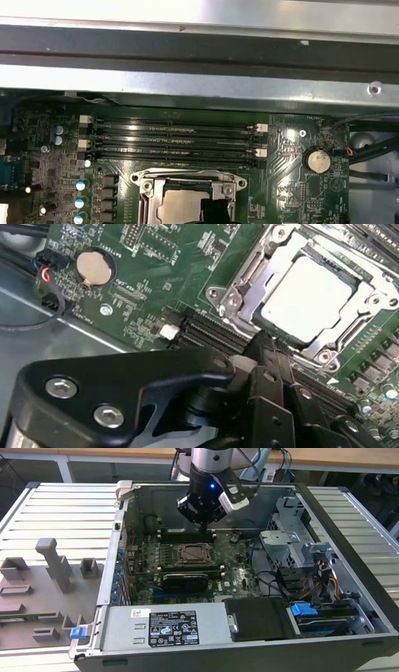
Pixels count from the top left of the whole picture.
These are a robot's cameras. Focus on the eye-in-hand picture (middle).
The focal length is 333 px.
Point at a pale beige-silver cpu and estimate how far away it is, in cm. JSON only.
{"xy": [316, 292], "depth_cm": 19.0}
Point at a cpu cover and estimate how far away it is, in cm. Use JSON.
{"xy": [266, 251], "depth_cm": 18.3}
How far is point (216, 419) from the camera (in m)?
0.111
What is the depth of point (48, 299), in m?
0.197
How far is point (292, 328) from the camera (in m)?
0.203
